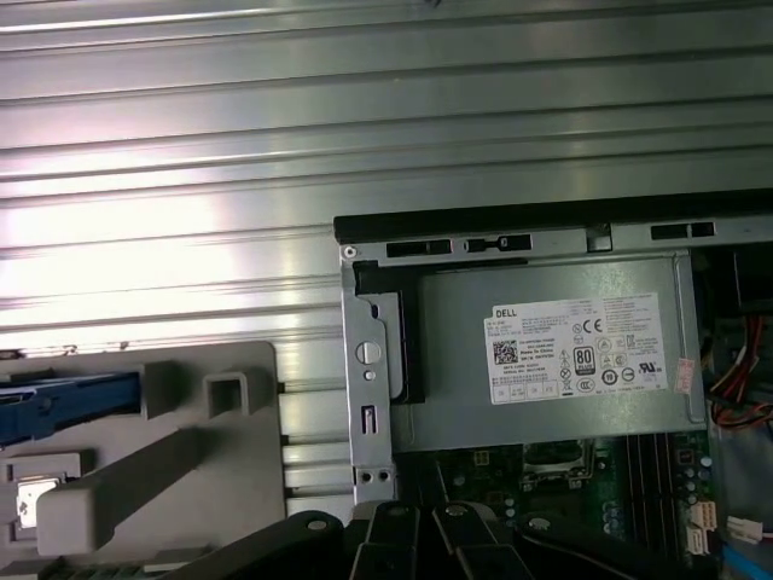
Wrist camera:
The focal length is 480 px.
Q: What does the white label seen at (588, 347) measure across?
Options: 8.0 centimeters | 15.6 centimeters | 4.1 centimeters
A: 4.1 centimeters
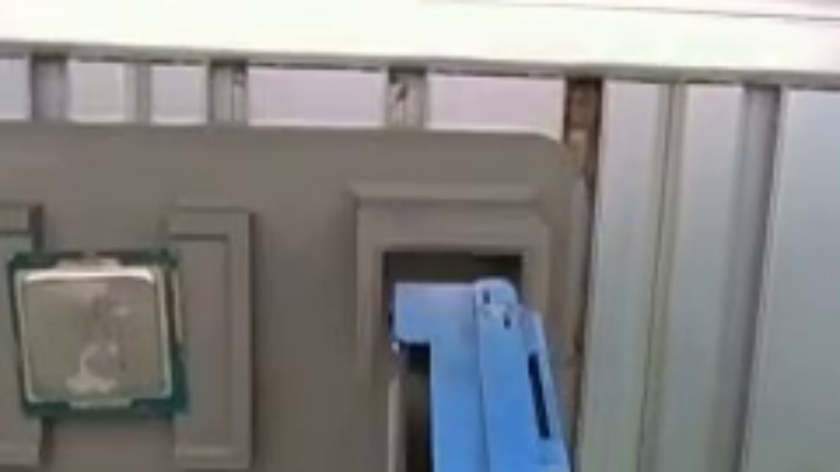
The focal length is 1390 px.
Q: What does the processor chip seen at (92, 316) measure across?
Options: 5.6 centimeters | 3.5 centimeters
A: 3.5 centimeters
